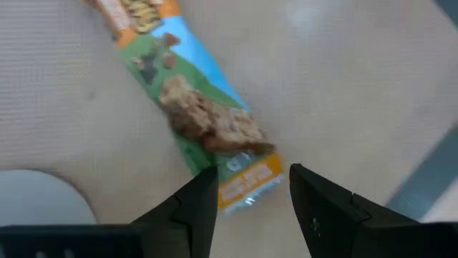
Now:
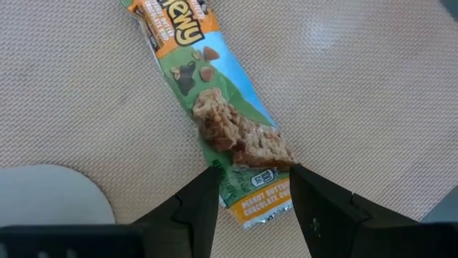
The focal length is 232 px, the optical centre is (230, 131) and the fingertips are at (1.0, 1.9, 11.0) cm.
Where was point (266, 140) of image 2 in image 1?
[237, 123]
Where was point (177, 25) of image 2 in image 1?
[133, 12]
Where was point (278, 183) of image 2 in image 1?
[255, 166]
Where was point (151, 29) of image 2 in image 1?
[105, 18]
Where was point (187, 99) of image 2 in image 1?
[152, 88]
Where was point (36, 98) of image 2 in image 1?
out of view
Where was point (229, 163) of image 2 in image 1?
[201, 150]
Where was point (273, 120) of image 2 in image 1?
[243, 102]
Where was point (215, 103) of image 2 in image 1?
[180, 90]
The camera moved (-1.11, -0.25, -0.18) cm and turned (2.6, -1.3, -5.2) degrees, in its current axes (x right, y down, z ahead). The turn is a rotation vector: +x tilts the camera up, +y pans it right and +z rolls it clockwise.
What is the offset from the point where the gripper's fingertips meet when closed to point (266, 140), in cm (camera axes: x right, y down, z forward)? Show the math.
Same point in image 1: (237, 123)
Lens distortion: small
Corrected for the turn = (237, 123) rotated by (-2.6, 1.3, 5.2) degrees = (242, 134)
Shift in x = 242 - 266 = -24 px
Pixels from centre = 242 - 230 = 12 px
Depth = (focal length * move right - pixels from centre * move ahead) / shift = (232 * (-1.11) - 12 * (-0.18)) / (-24) = (-257.52 - (-2.16)) / (-24) = -255.36 / (-24) = 10.6 cm
Right of the camera = (x - centre x) * depth / focal length = (266 - 230) * 10.6 / 232 = 1.6 cm
Down from the camera = (y - centre y) * depth / focal length = (140 - 131) * 10.6 / 232 = 0.4 cm
Offset = (right, down, depth) - fingertips = (1.6, 0.4, 10.6) - (1.0, 1.9, 11.0) = (0.6, -1.5, -0.4) cm
Between the fingers? maybe
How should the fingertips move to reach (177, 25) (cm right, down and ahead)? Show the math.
Same point in image 1: (133, 12)
Lens distortion: small
Corrected for the turn = (133, 12) rotated by (-2.6, 1.3, 5.2) degrees = (152, 18)
Shift in x = 152 - 177 = -25 px
Pixels from centre = 152 - 230 = -78 px
Depth = (focal length * move right - pixels from centre * move ahead) / shift = (232 * (-1.11) - (-78) * (-0.18)) / (-25) = (-257.52 - 14.04) / (-25) = -271.56 / (-25) = 10.9 cm
Right of the camera = (x - centre x) * depth / focal length = (177 - 230) * 10.9 / 232 = -2.5 cm
Down from the camera = (y - centre y) * depth / focal length = (25 - 131) * 10.9 / 232 = -5.0 cm
Offset = (right, down, depth) - fingertips = (-2.5, -5.0, 10.9) - (1.0, 1.9, 11.0) = (-3.5, -6.9, -0.1) cm
Between the fingers? no
